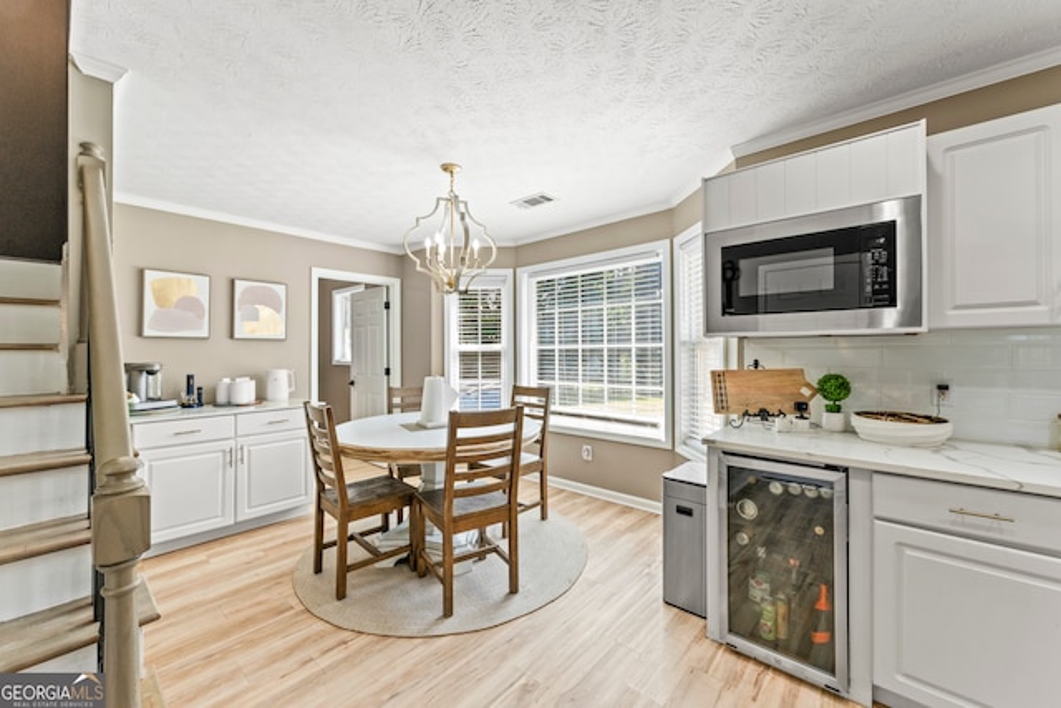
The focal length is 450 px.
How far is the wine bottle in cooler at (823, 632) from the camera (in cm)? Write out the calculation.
Endpoints: (821, 583), (822, 669)
Real size ≈ 33.6 cm
Size in the image = sqrt((822 - 821)^2 + (669 - 583)^2) = 86 px
Distance from the camera = focal length * real size / size in the image = 450 * 33.6 / 86 = 175.8 cm
